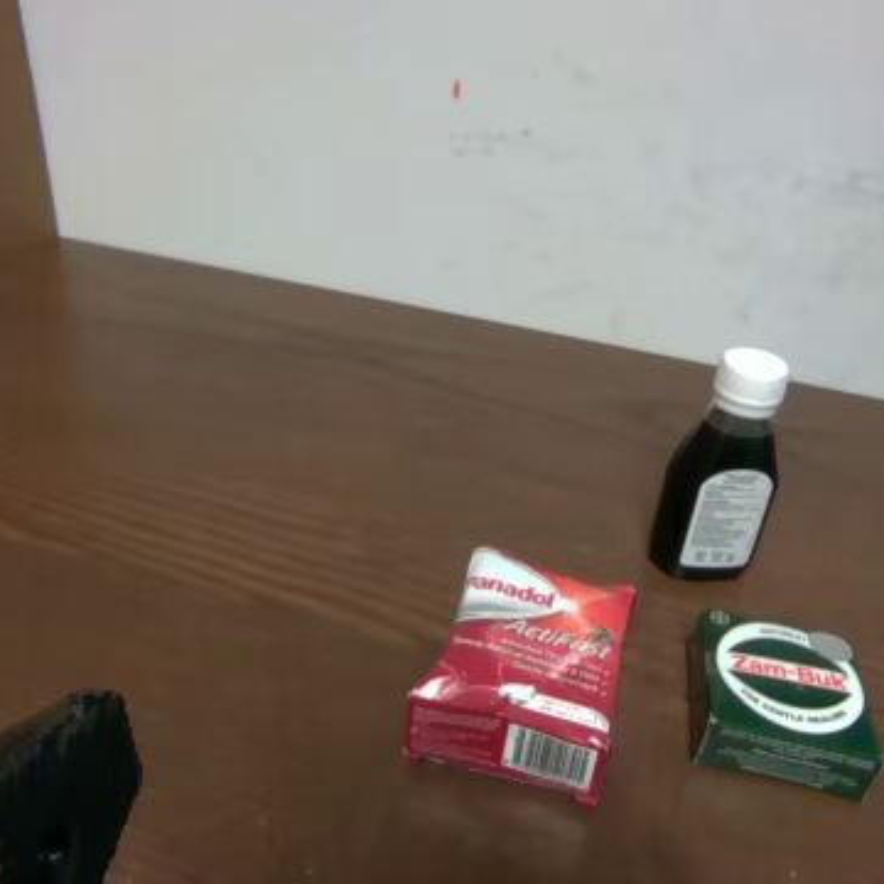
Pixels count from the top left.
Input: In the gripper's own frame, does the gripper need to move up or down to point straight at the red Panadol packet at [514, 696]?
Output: down
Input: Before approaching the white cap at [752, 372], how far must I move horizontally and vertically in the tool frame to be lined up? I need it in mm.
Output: right: 108 mm / down: 48 mm
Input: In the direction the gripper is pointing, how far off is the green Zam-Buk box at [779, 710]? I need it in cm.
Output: about 14.5 cm
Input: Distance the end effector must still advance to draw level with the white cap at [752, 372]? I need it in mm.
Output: about 244 mm
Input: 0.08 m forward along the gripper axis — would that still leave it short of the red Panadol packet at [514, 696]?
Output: yes
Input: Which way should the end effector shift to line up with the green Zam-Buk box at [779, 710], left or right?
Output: right
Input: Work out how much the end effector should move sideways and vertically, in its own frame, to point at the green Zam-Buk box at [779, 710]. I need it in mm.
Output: right: 103 mm / down: 141 mm
